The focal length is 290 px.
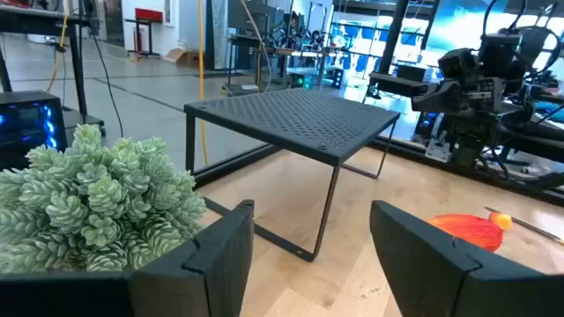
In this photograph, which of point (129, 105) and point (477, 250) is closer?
point (477, 250)

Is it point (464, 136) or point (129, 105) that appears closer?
point (464, 136)

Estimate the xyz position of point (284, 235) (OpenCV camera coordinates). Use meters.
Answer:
(0.000, 0.095, 0.366)

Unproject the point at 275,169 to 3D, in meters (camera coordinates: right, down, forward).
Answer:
(-0.017, 0.015, 0.543)

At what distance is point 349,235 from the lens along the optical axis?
38.7 cm

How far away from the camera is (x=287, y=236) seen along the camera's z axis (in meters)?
0.365

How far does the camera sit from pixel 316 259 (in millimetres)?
334

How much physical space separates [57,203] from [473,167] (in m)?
0.758

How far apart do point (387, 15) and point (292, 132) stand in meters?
4.457

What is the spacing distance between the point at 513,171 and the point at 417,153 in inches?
9.02

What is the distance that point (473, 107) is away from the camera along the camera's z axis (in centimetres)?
51.8

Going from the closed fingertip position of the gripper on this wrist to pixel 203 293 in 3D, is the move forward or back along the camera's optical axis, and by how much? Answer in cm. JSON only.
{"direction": "back", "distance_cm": 5.0}

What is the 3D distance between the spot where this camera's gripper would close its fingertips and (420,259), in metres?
0.045

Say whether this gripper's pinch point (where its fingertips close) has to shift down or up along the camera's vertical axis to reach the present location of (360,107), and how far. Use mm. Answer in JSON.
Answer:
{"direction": "up", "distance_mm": 115}

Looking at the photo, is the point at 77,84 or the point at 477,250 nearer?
the point at 477,250

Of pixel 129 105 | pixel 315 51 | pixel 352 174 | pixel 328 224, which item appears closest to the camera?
pixel 328 224

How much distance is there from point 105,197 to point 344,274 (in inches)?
9.92

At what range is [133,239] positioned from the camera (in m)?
0.192

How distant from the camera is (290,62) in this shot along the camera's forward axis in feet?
16.894

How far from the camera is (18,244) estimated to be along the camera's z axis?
153mm

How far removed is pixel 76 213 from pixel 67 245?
0.076 feet

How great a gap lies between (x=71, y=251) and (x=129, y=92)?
177.20 inches

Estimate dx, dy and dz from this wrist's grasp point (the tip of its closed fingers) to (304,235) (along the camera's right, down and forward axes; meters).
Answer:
(0.016, 0.078, 0.262)

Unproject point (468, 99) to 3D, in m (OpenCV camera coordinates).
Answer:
(0.333, -0.111, 0.511)

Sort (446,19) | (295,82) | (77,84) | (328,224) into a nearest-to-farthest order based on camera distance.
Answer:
1. (328,224)
2. (446,19)
3. (77,84)
4. (295,82)

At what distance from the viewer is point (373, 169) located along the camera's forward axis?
2.021ft

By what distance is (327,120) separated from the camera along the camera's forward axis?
393mm
